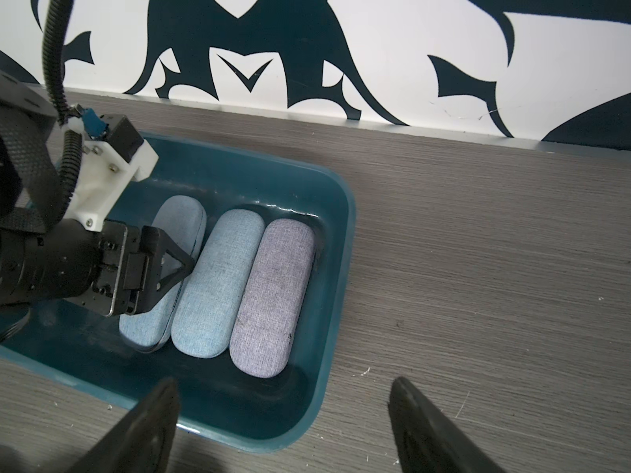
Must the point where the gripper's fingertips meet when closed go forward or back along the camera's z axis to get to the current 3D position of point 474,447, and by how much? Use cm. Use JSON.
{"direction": "back", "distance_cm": 2.7}

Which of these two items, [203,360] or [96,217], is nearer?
[96,217]

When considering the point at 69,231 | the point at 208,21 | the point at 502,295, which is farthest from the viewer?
the point at 208,21

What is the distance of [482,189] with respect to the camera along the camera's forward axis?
0.375 meters

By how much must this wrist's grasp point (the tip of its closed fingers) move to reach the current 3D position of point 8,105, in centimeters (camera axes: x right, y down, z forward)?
(-13.5, -11.0, 1.6)

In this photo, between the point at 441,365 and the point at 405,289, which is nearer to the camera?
the point at 441,365

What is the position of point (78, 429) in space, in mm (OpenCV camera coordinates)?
(-244, 186, 246)

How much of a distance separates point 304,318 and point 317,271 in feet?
0.167

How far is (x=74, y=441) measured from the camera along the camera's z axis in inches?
9.52

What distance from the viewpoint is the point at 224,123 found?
41.9 centimetres

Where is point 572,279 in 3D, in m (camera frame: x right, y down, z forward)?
(0.284, 0.045, 0.328)

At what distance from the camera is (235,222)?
0.291 m

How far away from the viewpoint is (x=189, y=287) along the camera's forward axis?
26.0 cm

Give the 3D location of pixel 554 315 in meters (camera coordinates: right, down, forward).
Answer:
(0.252, 0.079, 0.311)

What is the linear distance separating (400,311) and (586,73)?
340 mm

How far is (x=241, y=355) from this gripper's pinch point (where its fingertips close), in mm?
167

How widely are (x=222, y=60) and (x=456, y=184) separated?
1.214 ft

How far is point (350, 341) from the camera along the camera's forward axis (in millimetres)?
290

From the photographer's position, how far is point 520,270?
13.02 inches

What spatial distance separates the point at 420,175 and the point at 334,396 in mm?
284

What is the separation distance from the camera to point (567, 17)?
0.307 meters

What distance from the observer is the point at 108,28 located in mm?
363

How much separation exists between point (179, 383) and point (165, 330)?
2.01 inches

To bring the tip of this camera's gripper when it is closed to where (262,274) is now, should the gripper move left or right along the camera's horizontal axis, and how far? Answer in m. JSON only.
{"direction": "left", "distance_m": 0.046}

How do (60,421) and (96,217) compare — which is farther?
(60,421)

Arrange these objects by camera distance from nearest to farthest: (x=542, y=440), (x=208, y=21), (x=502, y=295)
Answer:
(x=542, y=440)
(x=502, y=295)
(x=208, y=21)

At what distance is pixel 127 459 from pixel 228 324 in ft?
0.635
